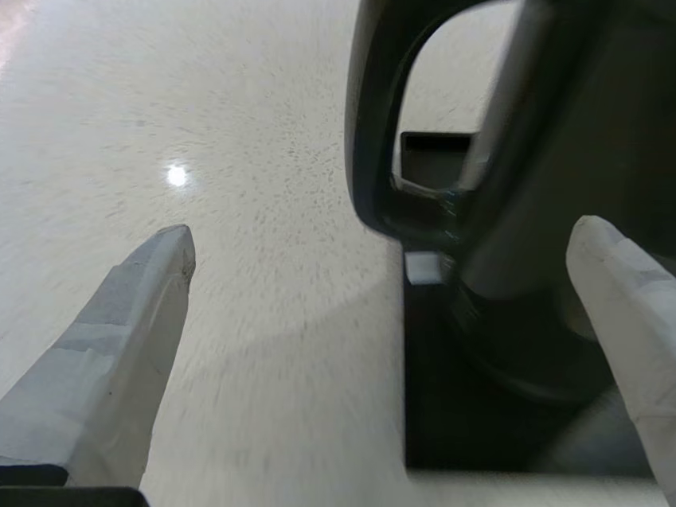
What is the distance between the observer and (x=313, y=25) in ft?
1.653

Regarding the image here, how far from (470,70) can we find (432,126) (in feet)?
0.252

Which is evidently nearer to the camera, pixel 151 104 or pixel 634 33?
pixel 634 33

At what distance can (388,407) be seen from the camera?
0.321m

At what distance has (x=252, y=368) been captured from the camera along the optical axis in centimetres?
33.7

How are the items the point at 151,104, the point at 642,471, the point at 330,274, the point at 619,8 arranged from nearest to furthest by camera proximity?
the point at 619,8 < the point at 642,471 < the point at 330,274 < the point at 151,104

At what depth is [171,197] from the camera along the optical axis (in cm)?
40.8

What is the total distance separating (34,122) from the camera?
456 mm

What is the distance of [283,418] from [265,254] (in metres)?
0.118

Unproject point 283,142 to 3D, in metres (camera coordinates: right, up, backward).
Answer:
(-0.045, 0.092, -0.431)

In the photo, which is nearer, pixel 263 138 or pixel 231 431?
pixel 231 431

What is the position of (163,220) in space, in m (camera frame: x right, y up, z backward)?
(-0.134, 0.025, -0.397)

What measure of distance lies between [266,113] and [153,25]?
174 millimetres

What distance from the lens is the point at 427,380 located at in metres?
0.319

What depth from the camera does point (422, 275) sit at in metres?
0.310

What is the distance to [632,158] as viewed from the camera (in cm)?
15.6

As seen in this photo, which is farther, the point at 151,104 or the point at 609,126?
the point at 151,104

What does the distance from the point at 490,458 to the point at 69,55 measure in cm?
50.6

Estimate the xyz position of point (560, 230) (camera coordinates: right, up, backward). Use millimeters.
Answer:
(82, 8, -192)

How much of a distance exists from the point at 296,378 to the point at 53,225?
0.228 metres

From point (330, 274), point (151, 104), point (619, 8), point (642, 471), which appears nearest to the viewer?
point (619, 8)

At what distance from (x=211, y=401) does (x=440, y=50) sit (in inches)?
14.41

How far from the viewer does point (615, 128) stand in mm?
152
